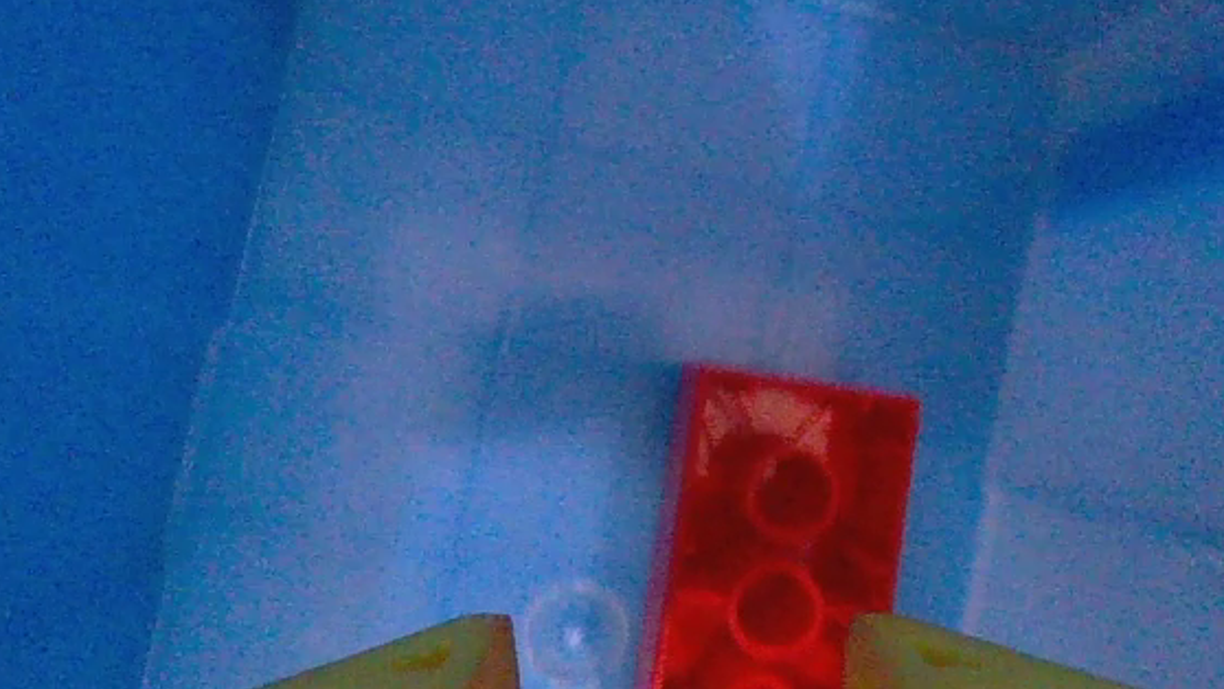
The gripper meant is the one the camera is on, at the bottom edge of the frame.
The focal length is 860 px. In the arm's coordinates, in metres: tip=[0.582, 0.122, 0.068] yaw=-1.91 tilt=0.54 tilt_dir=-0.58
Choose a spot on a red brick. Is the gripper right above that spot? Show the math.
Red brick: pixel (775, 615)
Spot straight below the gripper: (655, 605)
Offset right in the image ≈ 0.017 m
Offset up in the image ≈ -0.003 m
Image right, in the arm's axes = (cos(yaw), sin(yaw)) = (cos(-1.91), sin(-1.91)) = (-0.333, -0.943)
Image up, in the arm's axes = (-sin(yaw), cos(yaw)) = (0.943, -0.333)
Move = offset right × image right + offset up × image up = 0.017 × (-0.333, -0.943) + (-0.003) × (0.943, -0.333) = (-0.008, -0.015) m
Target = tip + move = (0.582, 0.122) + (-0.008, -0.015) = (0.574, 0.107) m
Length of the move = √((-0.008)² + (-0.015)²) = 0.017 m
Lined up (within 0.02 m)? 0.017 < 0.02, so yes
